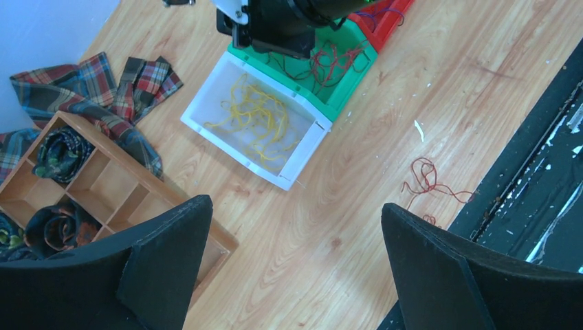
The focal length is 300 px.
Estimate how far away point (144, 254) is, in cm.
8.7
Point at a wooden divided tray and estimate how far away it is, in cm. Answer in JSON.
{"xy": [114, 188], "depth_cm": 48.6}
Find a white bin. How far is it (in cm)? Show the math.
Location: (314, 123)
Opposite edges: (203, 84), (310, 156)
Size in pixels = √((310 - 203)² + (156 - 84)²) = 129 px
Real size ≈ 18.5 cm
Depth = focal length · real size / size in pixels = 300 · 18.5 / 129 = 43.0 cm
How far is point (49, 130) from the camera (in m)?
0.452
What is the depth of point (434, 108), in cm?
44.1
